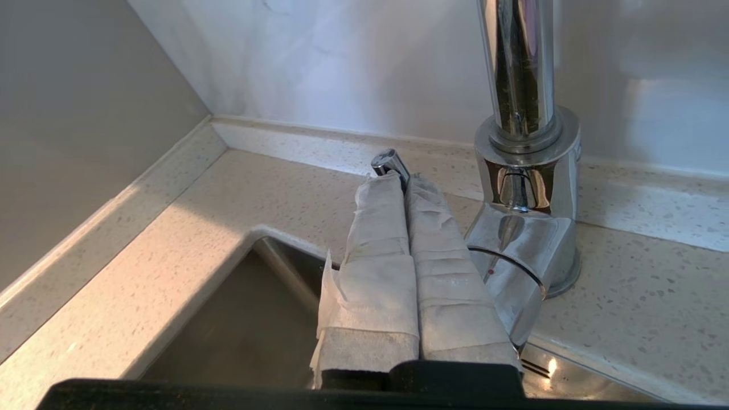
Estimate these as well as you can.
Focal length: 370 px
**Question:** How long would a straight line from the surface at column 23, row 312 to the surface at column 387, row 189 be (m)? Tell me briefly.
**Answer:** About 0.448 m.

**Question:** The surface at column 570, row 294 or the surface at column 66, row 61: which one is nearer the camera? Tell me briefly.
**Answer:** Closer: the surface at column 570, row 294

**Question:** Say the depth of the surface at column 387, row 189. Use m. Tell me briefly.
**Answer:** Around 0.111 m.

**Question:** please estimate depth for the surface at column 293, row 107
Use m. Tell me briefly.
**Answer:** I'd estimate 0.368 m.

